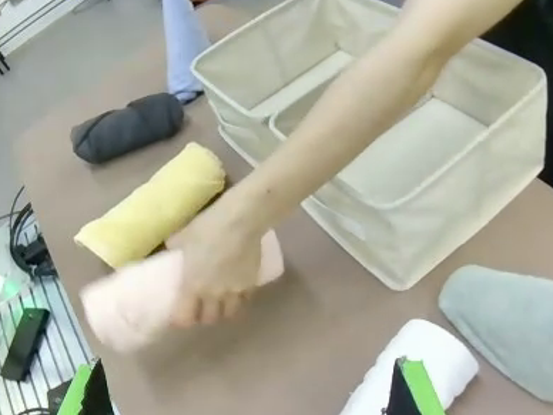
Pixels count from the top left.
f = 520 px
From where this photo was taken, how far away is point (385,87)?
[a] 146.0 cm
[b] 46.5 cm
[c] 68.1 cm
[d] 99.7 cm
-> b
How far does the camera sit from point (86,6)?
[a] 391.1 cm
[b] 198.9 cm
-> a
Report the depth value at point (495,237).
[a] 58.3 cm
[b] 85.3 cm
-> a
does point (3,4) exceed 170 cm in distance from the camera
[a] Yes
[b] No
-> a
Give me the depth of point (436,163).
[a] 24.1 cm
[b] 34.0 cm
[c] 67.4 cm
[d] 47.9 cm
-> c
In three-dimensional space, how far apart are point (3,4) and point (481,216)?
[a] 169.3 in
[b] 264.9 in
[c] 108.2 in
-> a
